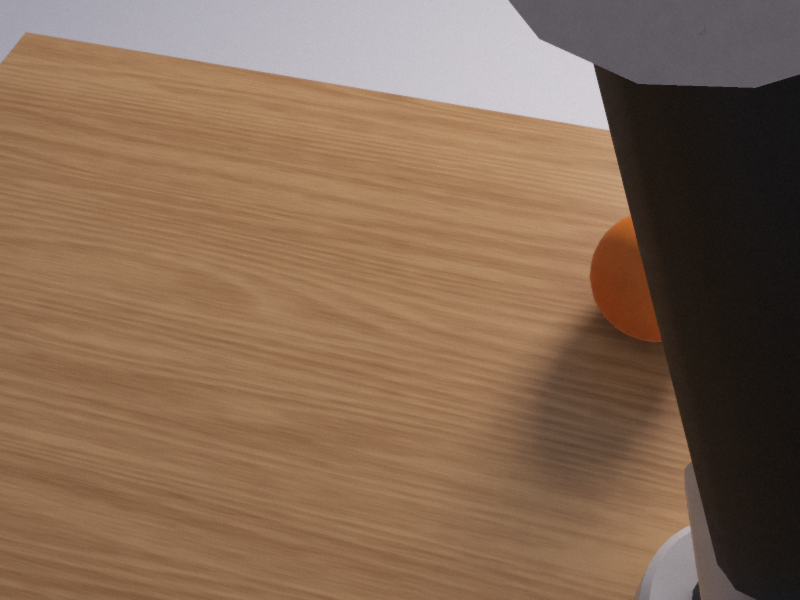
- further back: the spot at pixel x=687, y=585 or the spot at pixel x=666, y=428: the spot at pixel x=666, y=428
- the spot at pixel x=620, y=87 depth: 7.7 inches
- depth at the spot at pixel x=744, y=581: 14.5 inches
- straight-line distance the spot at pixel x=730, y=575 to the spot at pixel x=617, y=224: 9.8 inches
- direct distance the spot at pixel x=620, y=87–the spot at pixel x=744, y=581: 9.5 inches
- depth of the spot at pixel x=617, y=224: 22.7 inches
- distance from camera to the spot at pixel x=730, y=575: 14.8 inches
